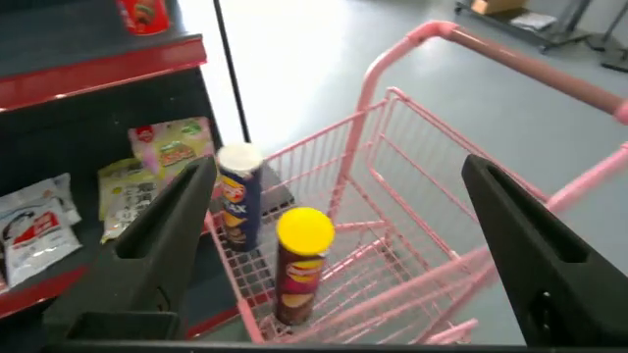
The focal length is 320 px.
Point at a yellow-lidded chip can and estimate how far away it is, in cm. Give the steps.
Location: (306, 230)
Endpoints: (277, 265), (322, 266)
Apparent span = √((322 - 277)² + (266 - 265)²) = 45 px
Real span ≈ 5.8 cm
Distance = focal length · real span / apparent span = 320 · 5.8 / 45 = 41.2 cm
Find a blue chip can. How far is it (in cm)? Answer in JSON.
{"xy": [240, 160], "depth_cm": 48.3}
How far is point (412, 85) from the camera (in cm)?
217.0
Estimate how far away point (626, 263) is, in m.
1.291
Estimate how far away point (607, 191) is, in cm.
154.8
